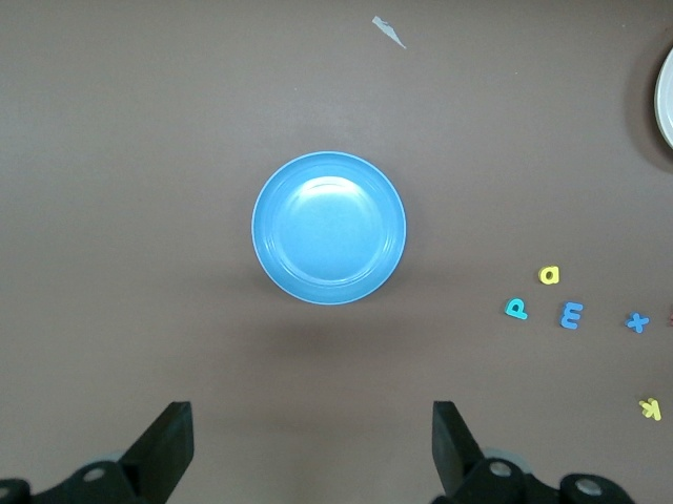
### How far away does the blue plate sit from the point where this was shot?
Around 21.4 inches.

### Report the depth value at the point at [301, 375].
The point at [301, 375] sits about 22.8 inches away.

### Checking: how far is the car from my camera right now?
I'd need a view that shows the car, and this one doesn't.

